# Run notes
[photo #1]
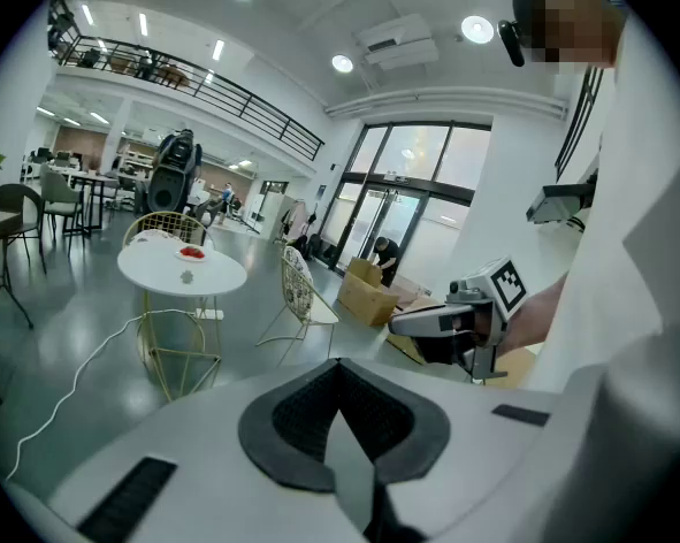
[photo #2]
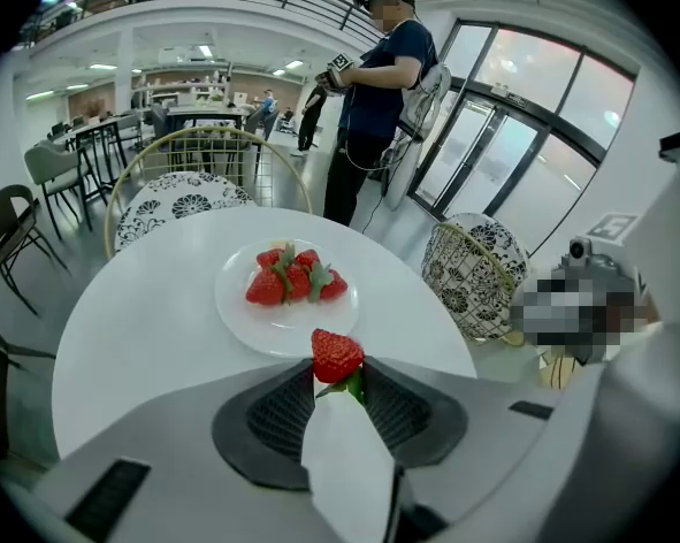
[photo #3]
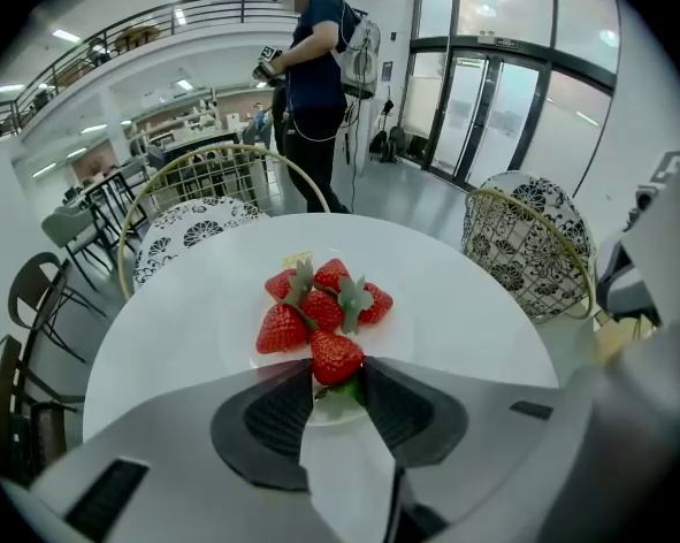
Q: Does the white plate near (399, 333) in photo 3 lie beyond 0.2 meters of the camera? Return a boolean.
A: False
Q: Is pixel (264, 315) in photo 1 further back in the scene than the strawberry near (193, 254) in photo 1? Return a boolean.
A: True
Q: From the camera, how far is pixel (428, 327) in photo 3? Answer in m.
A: It's 0.14 meters away.
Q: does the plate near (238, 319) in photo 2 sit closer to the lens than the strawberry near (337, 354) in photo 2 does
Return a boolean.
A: False
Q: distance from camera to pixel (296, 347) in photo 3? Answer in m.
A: Maybe 0.11 meters.
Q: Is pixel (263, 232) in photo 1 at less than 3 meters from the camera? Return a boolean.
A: False
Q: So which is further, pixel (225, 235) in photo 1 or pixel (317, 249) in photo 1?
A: It's pixel (317, 249) in photo 1.
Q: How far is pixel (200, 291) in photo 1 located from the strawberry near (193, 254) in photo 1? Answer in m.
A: About 0.29 meters apart.
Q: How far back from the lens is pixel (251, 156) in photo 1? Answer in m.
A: Looks like 4.26 meters.
